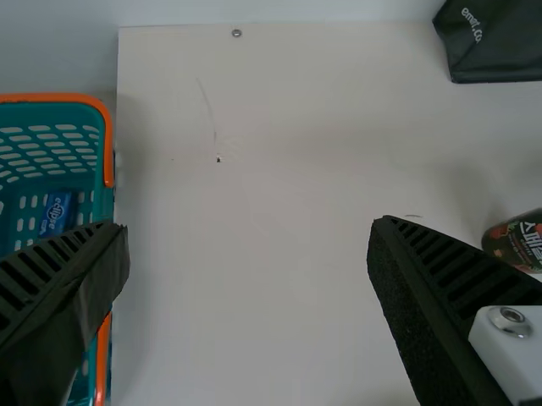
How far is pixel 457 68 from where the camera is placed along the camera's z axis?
0.481 m

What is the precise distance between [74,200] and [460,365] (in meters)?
0.575

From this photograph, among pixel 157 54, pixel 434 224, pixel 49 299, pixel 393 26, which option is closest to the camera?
pixel 49 299

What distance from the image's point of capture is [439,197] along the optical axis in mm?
433

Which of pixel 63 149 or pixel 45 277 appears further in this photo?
pixel 63 149

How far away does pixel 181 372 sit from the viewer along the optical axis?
0.346 metres

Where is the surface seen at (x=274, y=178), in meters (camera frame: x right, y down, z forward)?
(0.005, -0.025, 0.423)

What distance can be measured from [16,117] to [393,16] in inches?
21.67

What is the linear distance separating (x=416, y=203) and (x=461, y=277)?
375 millimetres

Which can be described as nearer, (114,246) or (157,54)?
(114,246)

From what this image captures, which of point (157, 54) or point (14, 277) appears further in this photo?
point (157, 54)

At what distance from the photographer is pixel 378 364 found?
36.4cm

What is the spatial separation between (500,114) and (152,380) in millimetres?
576

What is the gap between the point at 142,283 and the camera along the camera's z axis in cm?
37.1

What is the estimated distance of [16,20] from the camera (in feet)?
1.454

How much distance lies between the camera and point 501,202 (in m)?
0.437

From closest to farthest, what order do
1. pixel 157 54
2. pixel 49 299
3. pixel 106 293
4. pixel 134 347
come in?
1. pixel 49 299
2. pixel 106 293
3. pixel 134 347
4. pixel 157 54

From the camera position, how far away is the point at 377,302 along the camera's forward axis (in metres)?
0.384

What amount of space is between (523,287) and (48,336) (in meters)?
0.106

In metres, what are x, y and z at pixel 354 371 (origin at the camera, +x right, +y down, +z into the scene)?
(0.091, 0.191, 0.359)

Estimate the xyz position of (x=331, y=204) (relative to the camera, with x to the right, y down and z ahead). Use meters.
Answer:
(0.076, 0.008, 0.418)

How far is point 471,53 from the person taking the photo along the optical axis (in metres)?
0.463

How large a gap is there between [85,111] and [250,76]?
0.217 metres
